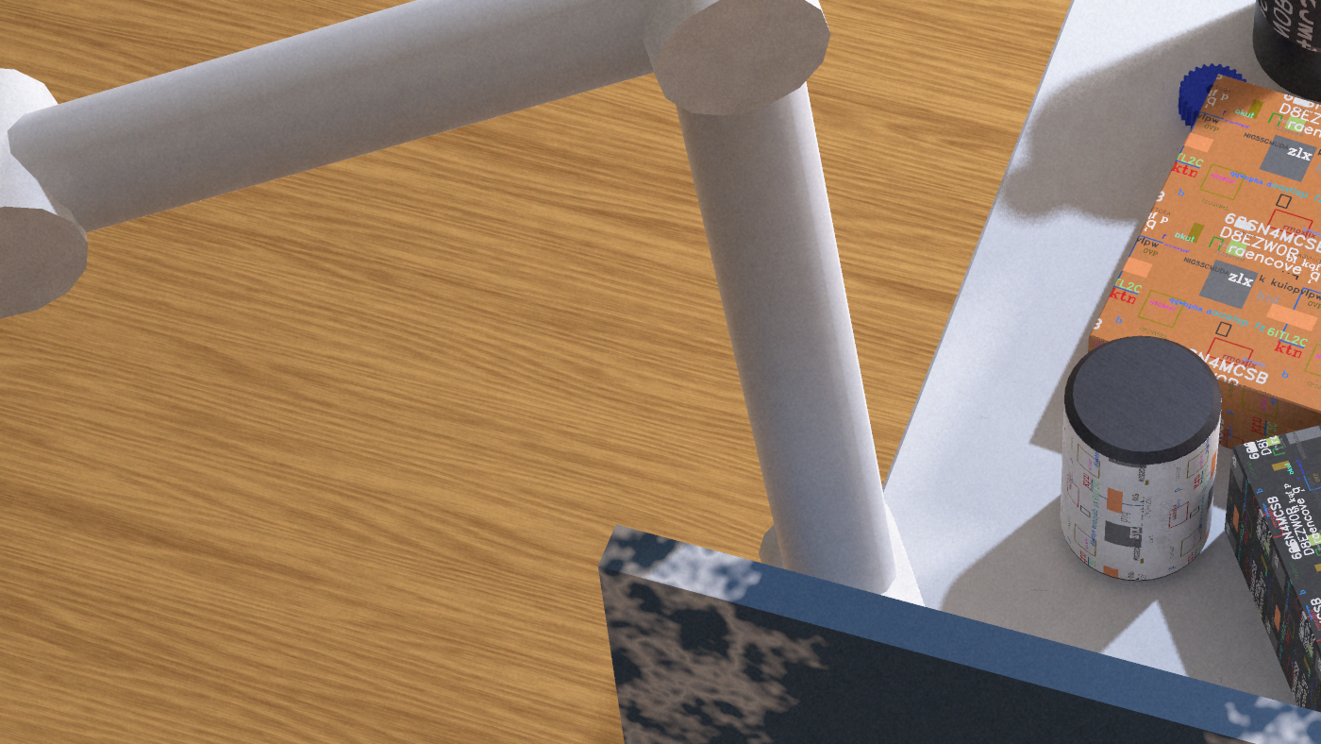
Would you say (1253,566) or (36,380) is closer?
(1253,566)

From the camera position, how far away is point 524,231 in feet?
9.324

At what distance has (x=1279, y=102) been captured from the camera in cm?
195.9

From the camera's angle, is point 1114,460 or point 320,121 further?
point 1114,460

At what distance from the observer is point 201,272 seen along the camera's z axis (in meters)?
2.840

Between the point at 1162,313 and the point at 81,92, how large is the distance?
1.288 meters

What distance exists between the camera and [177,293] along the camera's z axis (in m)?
2.830

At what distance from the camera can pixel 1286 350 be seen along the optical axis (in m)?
1.868

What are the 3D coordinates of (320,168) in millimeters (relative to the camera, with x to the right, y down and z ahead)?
(-259, -155, 2891)

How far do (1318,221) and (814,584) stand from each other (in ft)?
1.854

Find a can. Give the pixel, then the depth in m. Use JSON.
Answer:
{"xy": [1139, 457], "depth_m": 1.775}

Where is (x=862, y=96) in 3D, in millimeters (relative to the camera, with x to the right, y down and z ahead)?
(154, -210, 2896)

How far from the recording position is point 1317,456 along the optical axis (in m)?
1.810

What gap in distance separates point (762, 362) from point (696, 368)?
1.307 m

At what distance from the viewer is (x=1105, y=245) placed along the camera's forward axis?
198.4 cm

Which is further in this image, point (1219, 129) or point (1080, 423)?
point (1219, 129)

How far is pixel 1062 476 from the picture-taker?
1843 mm

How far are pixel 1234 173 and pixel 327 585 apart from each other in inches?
36.95
